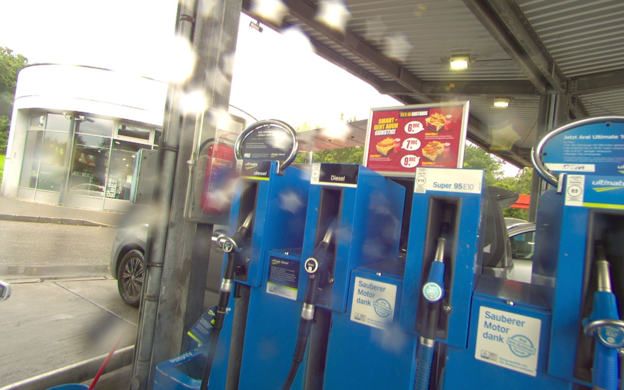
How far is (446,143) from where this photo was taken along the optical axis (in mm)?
1249

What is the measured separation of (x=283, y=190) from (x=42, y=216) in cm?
1098

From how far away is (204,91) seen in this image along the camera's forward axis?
2060 millimetres

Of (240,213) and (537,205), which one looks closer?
(537,205)

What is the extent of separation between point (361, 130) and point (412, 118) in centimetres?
26

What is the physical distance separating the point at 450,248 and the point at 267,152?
1.47 meters

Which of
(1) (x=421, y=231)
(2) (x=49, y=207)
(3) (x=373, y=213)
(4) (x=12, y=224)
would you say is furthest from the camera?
(2) (x=49, y=207)

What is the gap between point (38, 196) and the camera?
13160 mm

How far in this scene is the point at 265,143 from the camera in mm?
1315

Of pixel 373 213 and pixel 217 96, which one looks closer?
pixel 373 213

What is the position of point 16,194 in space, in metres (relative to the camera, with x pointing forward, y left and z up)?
(13.85, 12.83, 0.37)

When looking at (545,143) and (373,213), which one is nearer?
(373,213)

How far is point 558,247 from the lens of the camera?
1.25m

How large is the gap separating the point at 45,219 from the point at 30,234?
2032 mm

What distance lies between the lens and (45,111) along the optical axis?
524 inches

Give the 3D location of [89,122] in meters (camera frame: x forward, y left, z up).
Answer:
(14.30, 10.00, 3.49)

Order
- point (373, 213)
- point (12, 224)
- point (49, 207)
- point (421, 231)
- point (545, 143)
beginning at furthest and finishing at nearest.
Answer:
point (49, 207) > point (12, 224) > point (545, 143) > point (421, 231) > point (373, 213)

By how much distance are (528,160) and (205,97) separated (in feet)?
55.2

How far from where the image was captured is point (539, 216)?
3.97 feet

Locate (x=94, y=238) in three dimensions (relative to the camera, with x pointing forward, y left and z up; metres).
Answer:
(7.84, 5.36, -0.82)

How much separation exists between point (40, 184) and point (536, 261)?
56.6 feet

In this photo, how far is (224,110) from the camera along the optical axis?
1.96 meters

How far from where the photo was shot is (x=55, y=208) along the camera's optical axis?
1133cm
